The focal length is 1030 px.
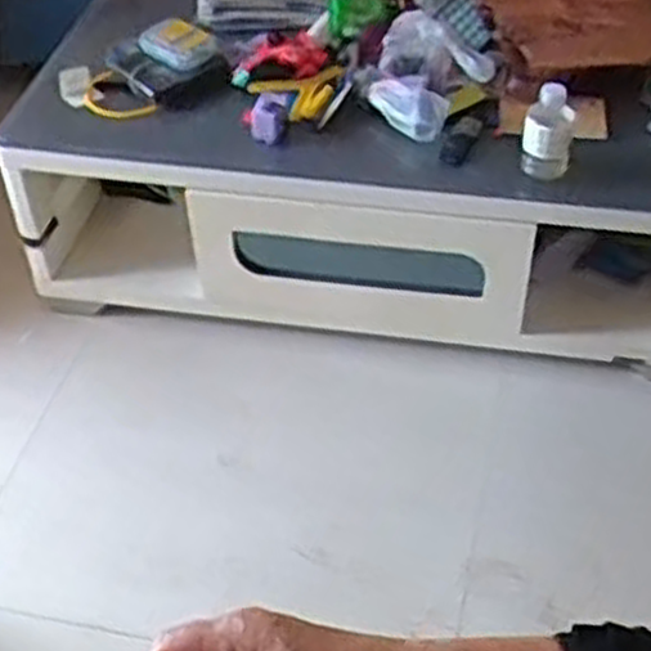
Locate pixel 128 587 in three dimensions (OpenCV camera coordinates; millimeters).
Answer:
(-306, 406, 1588)

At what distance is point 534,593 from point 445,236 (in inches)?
23.59

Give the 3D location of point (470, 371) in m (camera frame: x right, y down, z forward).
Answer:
(0.267, 0.085, 1.886)

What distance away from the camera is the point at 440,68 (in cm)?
178.4

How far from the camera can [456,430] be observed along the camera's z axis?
6.275ft

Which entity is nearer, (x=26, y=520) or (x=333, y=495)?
(x=26, y=520)

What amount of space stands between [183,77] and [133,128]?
0.426 ft

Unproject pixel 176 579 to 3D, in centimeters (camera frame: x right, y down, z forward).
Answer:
(-23.5, 40.2, 161.6)

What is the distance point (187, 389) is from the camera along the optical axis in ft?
6.055

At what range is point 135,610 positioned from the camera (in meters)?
1.575

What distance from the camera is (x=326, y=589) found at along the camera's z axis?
167.0 centimetres

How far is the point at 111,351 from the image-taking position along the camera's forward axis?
187.6 cm

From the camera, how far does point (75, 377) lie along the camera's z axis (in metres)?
1.802

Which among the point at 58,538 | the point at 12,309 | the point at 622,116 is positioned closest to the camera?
the point at 58,538

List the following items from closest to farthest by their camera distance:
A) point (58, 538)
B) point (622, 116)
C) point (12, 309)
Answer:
1. point (58, 538)
2. point (622, 116)
3. point (12, 309)

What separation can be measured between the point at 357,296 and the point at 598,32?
62.8 cm

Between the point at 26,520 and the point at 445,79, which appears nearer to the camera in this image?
the point at 26,520

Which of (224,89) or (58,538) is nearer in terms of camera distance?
(58,538)

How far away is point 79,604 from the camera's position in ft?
5.151

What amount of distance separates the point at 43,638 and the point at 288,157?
33.26 inches

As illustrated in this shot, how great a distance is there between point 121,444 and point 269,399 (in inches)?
11.46

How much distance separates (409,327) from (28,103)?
75.8 cm

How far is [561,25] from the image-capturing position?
1.833 meters
